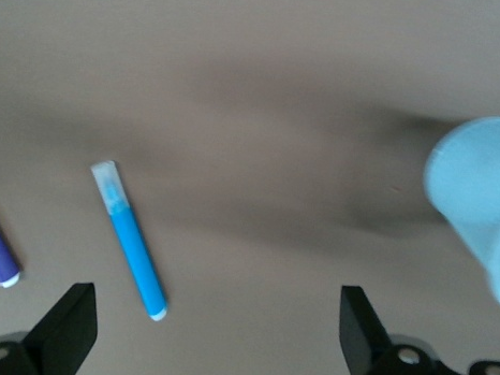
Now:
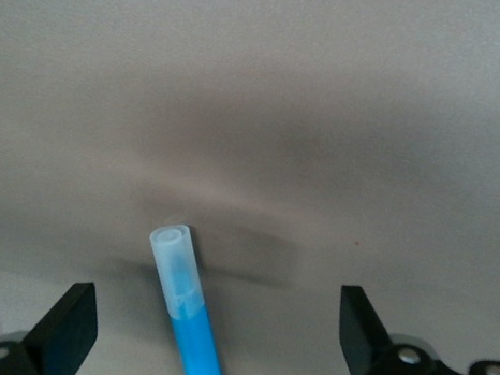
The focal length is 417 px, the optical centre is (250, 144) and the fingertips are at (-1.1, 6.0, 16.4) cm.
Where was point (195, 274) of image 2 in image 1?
[120, 188]
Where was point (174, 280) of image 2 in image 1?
[107, 191]
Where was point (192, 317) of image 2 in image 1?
[120, 212]
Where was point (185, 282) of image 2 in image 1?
[114, 192]
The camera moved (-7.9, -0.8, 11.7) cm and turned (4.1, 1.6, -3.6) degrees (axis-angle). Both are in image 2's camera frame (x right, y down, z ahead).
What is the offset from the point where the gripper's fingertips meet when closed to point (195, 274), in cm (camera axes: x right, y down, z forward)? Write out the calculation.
In image 1: (120, 188)
Lens distortion: small
Without the rotation = (120, 188) rotated by (-4.1, -1.6, 3.6) degrees = (102, 210)
Disparity in x = 102 - 195 = -93 px
Pixels from centre = 102 - 250 = -148 px
Depth = (focal length * move right - pixels from centre * move ahead) / disparity = (417 * (-7.9) - (-148) * 11.7) / (-93) = (-3294.3 - (-1731.6)) / (-93) = -1562.7 / (-93) = 16.8 cm
Right of the camera = (x - centre x) * depth / focal length = (195 - 250) * 16.8 / 417 = -2.2 cm
Down from the camera = (y - centre y) * depth / focal length = (274 - 144) * 16.8 / 417 = 5.2 cm
Offset = (right, down, depth) - fingertips = (-2.2, 5.2, 16.8) - (-1.1, 6.0, 16.4) = (-1.1, -0.8, 0.4) cm
Between the fingers? maybe
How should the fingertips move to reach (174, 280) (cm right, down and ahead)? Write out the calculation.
In image 1: (107, 191)
Lens distortion: small
Without the rotation = (107, 191) rotated by (-4.1, -1.6, 3.6) degrees = (89, 212)
Disparity in x = 89 - 174 = -85 px
Pixels from centre = 89 - 250 = -161 px
Depth = (focal length * move right - pixels from centre * move ahead) / disparity = (417 * (-7.9) - (-161) * 11.7) / (-85) = (-3294.3 - (-1883.7)) / (-85) = -1410.6 / (-85) = 16.6 cm
Right of the camera = (x - centre x) * depth / focal length = (174 - 250) * 16.6 / 417 = -3.0 cm
Down from the camera = (y - centre y) * depth / focal length = (280 - 144) * 16.6 / 417 = 5.4 cm
Offset = (right, down, depth) - fingertips = (-3.0, 5.4, 16.6) - (-1.1, 6.0, 16.4) = (-1.9, -0.6, 0.2) cm
Between the fingers? yes
